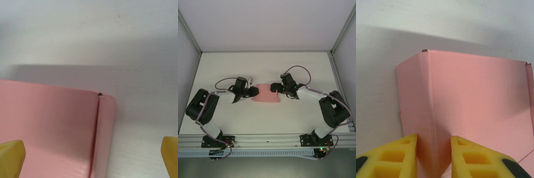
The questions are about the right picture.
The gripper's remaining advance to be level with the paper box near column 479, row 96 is 32 mm.
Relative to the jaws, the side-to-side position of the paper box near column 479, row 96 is 33 mm to the right.
